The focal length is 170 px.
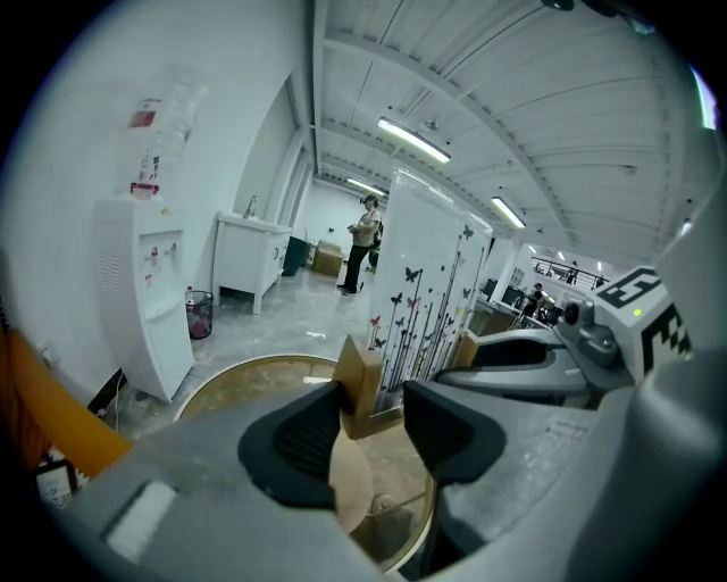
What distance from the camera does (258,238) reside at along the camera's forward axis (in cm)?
117.3

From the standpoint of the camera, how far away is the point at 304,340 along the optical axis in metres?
1.30

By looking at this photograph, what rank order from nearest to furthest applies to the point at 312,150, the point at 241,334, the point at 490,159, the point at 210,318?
the point at 210,318 → the point at 241,334 → the point at 490,159 → the point at 312,150

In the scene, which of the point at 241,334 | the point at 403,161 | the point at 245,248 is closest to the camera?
the point at 241,334

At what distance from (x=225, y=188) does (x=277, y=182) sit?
6.258 ft

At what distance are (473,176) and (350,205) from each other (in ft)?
11.13

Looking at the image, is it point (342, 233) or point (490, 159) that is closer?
point (490, 159)

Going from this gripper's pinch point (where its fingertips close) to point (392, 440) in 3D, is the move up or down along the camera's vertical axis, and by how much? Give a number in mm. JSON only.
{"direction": "down", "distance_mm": 348}

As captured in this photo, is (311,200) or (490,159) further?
(311,200)

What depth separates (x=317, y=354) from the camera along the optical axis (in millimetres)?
1206

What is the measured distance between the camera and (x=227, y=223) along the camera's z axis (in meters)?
1.06

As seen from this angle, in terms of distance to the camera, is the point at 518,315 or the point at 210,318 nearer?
the point at 210,318

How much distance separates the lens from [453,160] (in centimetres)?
239.9

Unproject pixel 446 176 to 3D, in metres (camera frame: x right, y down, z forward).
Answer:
(1.676, -2.483, 3.021)

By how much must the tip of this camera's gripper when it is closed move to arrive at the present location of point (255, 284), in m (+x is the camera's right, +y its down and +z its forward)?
(-0.958, -0.130, 1.181)

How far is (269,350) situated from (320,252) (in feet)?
9.08

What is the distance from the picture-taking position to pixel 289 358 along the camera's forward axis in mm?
499

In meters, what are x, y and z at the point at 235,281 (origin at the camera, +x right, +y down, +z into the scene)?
(-1.108, -0.105, 1.228)

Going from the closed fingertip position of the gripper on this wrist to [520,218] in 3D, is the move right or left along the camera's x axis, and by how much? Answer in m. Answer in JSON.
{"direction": "right", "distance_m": 3.156}

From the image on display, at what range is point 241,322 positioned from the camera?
1177mm

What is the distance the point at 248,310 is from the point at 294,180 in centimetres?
338.4

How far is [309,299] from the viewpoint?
6.818ft

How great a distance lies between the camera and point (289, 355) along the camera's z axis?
0.51m

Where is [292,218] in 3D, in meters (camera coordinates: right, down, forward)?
(-1.963, -1.960, 4.048)

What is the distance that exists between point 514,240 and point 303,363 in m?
5.59

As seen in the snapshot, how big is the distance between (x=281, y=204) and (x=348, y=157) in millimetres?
2318

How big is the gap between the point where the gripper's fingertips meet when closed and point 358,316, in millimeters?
2011
